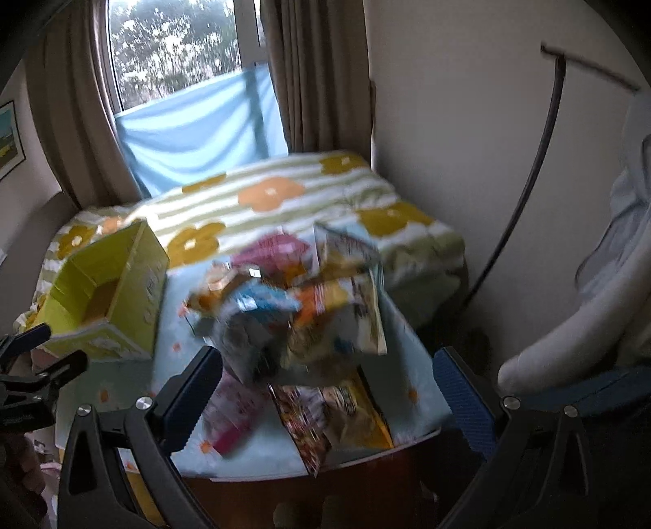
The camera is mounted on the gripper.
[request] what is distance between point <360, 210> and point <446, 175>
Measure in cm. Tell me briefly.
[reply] Roughly 36.2 cm in a straight line.
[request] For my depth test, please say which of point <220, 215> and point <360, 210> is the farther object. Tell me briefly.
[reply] Point <220, 215> is further.
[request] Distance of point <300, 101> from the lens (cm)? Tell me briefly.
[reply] That's 111.4 cm.
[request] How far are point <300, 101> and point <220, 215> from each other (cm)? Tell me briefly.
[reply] About 78.7 cm apart.
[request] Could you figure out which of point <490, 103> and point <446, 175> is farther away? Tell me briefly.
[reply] Point <446, 175> is farther.
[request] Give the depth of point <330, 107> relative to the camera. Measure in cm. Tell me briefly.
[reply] It's roughly 120.6 cm from the lens.
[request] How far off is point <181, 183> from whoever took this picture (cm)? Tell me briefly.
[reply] The camera is 142.6 cm from point <181, 183>.
